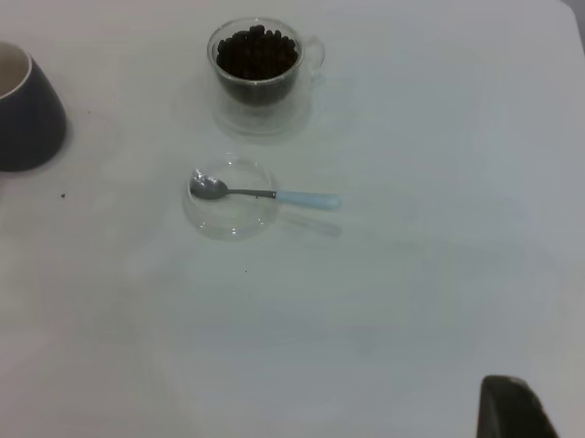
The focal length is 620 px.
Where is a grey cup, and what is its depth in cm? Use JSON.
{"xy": [27, 122], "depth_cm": 52.7}
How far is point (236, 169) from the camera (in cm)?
57.9
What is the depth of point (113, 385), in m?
0.467
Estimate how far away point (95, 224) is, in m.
0.542
